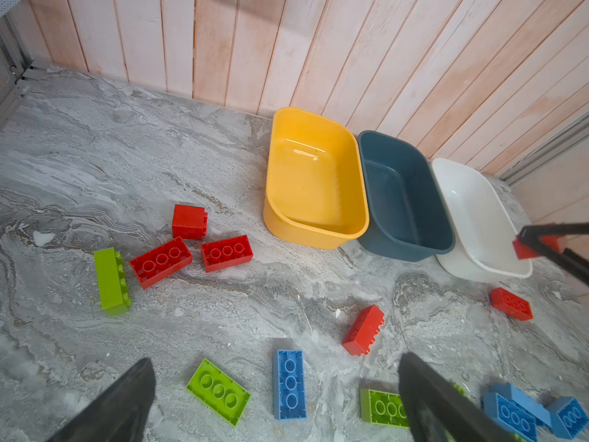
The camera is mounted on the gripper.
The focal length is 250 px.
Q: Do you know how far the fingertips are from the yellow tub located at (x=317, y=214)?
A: 35.0 cm
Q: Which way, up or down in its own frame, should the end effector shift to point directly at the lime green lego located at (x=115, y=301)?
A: down
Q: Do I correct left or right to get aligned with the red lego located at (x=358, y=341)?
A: right
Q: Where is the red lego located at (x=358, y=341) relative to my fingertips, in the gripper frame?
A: right: 10.3 cm, down: 17.8 cm, forward: 15.7 cm
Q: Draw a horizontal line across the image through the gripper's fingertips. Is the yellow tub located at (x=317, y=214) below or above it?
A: above
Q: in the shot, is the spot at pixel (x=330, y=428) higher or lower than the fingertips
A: lower
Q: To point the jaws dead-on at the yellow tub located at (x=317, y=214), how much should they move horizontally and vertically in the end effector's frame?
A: right: 6.9 cm, down: 9.0 cm
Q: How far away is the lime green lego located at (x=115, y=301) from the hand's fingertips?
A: 23.3 cm
